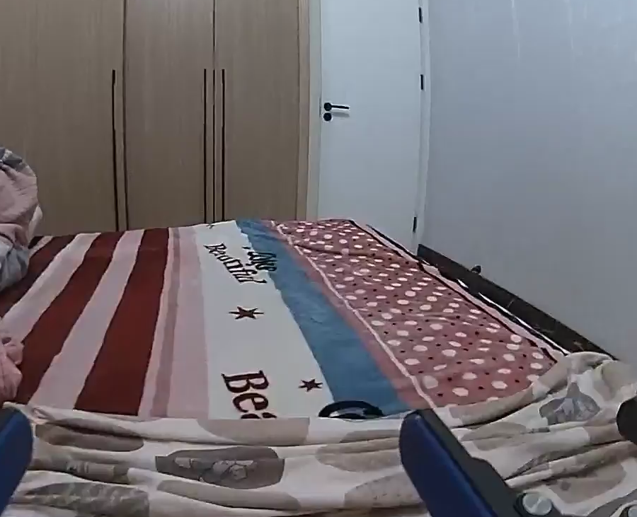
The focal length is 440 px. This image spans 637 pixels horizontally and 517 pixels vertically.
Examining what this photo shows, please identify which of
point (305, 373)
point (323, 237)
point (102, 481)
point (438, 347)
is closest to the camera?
point (102, 481)

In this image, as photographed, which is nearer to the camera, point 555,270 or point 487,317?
point 487,317

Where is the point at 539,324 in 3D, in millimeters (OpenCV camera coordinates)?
(1146, 309, 1991)

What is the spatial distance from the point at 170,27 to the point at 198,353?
174.8cm

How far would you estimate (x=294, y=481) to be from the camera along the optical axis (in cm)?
31.5

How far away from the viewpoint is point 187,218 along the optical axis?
199.4 cm

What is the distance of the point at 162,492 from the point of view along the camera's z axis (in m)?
0.27

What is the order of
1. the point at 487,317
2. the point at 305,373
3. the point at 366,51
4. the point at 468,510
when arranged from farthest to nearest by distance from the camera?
the point at 366,51
the point at 487,317
the point at 305,373
the point at 468,510

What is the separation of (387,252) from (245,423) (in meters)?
0.75

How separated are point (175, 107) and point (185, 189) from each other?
0.39 meters

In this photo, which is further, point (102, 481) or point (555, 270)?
point (555, 270)

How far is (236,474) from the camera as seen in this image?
1.044ft

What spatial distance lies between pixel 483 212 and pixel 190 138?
5.521 feet

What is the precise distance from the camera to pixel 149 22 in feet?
5.50

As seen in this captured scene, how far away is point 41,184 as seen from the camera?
169.5cm

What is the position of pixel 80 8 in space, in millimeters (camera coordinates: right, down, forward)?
(-1014, -1196, 1537)

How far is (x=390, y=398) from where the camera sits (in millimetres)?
477

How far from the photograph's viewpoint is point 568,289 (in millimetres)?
1833

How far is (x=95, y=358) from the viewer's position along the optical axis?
506 millimetres

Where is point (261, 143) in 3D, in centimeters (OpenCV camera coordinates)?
(-25.7, -54.9, 201.4)

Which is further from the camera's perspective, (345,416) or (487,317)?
(487,317)

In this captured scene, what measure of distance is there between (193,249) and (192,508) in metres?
0.81

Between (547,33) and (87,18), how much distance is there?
2.19 metres
